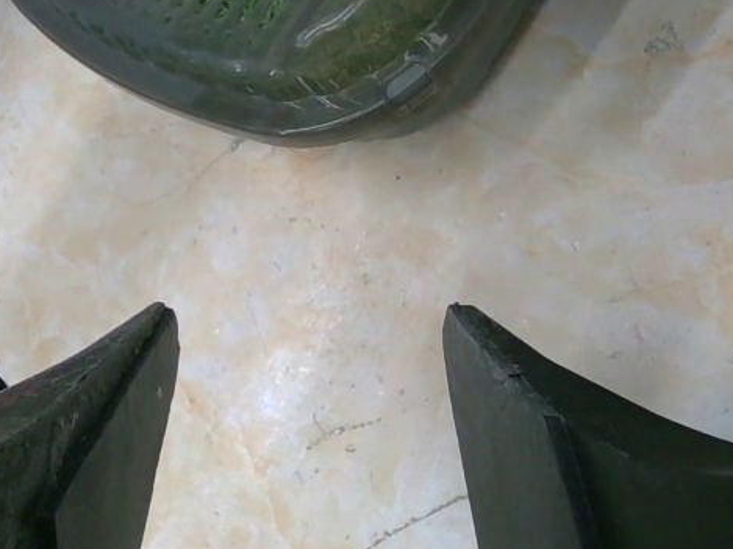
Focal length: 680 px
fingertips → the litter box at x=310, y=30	0.083m.
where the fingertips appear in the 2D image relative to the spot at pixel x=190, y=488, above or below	Above.
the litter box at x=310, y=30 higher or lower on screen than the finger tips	Higher.
